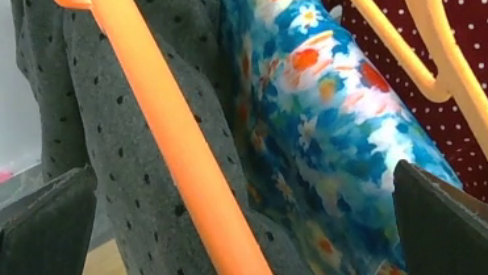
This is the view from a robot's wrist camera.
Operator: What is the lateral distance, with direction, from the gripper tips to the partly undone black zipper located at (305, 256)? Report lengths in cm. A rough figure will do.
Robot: no partly undone black zipper in view
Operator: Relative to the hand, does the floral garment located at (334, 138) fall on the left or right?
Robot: right
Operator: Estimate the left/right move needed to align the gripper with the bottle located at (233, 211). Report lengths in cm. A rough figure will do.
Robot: not found
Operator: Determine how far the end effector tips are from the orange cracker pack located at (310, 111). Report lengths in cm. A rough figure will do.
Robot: orange cracker pack not found
